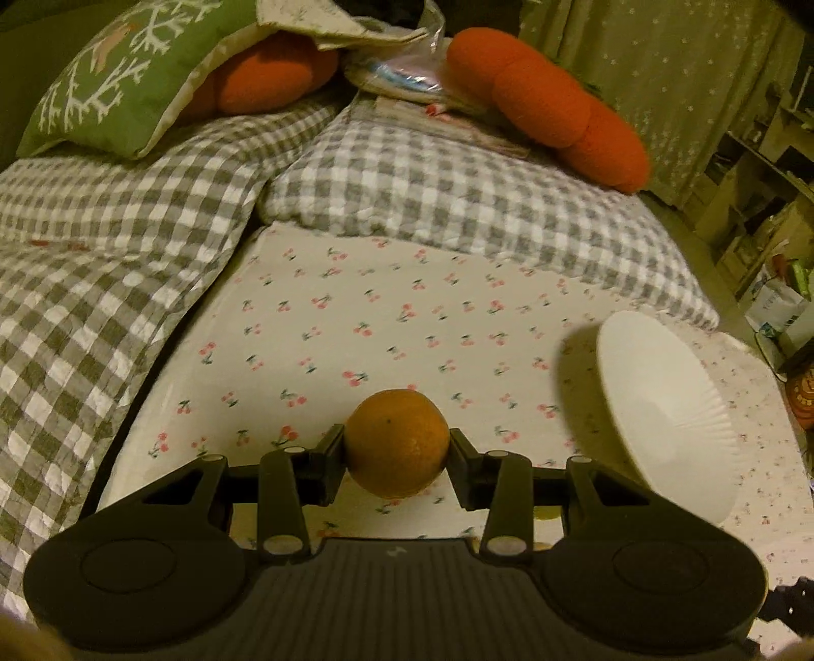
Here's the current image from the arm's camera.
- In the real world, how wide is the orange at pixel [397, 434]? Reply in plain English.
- In reality, the orange at pixel [397, 434] is 3.8 cm wide.
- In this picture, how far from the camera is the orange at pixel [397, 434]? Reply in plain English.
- The camera sees the orange at pixel [397, 434] at a depth of 12.7 cm.
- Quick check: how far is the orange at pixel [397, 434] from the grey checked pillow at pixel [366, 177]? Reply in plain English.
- The distance of the orange at pixel [397, 434] from the grey checked pillow at pixel [366, 177] is about 28.4 cm.
